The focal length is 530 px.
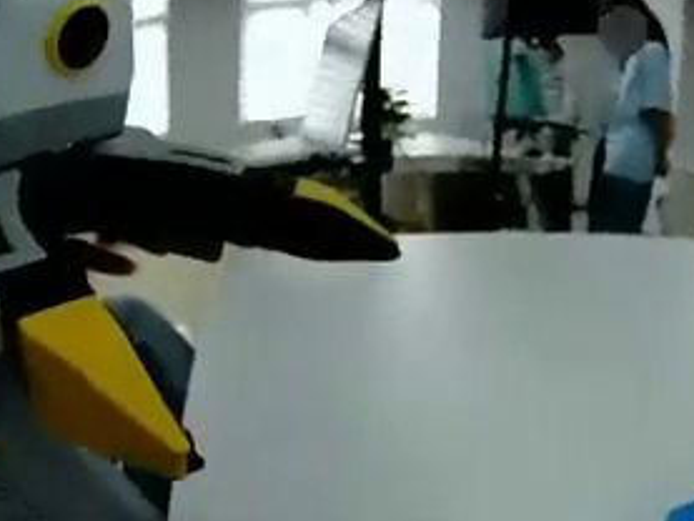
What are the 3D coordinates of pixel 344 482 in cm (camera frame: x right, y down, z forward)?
(-0.3, 11.0, 25.0)

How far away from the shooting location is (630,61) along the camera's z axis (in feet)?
5.73

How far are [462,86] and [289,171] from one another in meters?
4.07

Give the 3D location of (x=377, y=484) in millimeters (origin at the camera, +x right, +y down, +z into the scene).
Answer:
(13, 111, 247)

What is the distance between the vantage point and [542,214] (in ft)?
7.39

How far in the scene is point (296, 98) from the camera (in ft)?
14.19

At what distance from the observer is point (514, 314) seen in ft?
1.49

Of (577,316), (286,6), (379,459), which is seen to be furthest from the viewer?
(286,6)

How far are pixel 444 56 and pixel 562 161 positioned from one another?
2511 millimetres

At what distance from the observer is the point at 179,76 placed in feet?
13.70

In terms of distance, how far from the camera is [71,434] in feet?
0.33

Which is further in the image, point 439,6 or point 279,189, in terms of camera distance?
point 439,6

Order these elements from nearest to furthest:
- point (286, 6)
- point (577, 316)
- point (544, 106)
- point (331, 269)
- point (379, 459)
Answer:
point (379, 459)
point (577, 316)
point (331, 269)
point (544, 106)
point (286, 6)

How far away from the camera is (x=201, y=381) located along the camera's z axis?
361 millimetres

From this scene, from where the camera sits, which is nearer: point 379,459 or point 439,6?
point 379,459

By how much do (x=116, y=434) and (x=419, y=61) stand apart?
4.61 meters

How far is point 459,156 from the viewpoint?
2.07m

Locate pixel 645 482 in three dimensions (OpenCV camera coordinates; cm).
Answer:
(15.6, 11.2, 22.8)

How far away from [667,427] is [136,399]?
309 mm

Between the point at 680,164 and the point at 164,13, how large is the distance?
430.4 centimetres

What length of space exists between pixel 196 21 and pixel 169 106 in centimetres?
75.5

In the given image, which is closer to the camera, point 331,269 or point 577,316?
point 577,316

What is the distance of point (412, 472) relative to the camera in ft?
0.83
